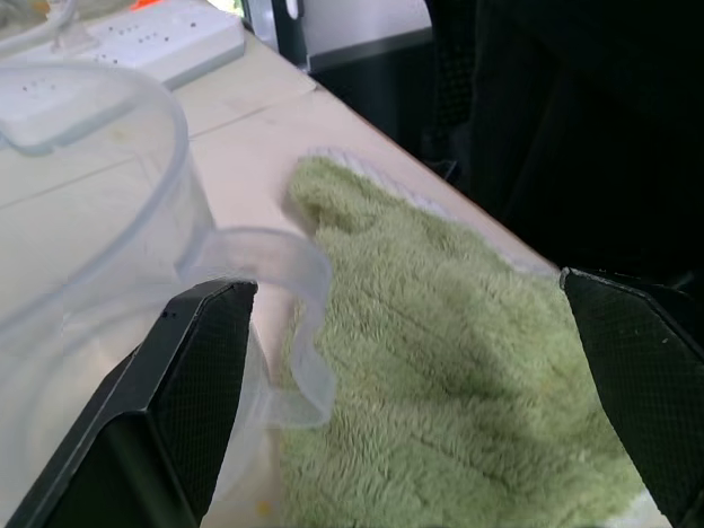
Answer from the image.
[INFO] camera depth of the point at 319,214: 205 mm.
[INFO] the point at 306,458 range from camera: 120 mm.
[INFO] farthest of the point at 282,194 and the point at 412,273: The point at 282,194.
[INFO] the point at 333,398 vs the point at 265,219 closest: The point at 333,398.
[INFO] estimated depth of the point at 340,376: 131 mm.
